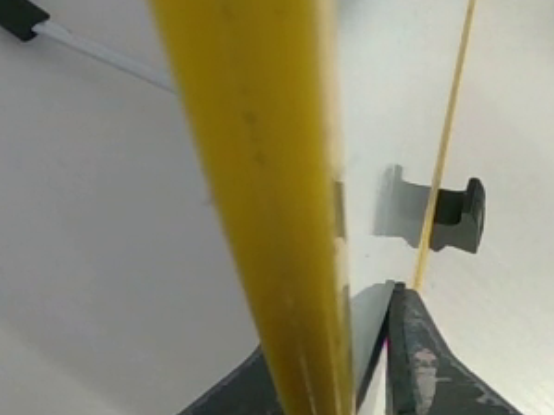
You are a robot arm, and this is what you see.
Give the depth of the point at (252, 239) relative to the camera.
Somewhere near 6.3 cm.
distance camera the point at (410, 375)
Approximately 9.6 cm.
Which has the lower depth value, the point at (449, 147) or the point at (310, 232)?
The point at (310, 232) is in front.
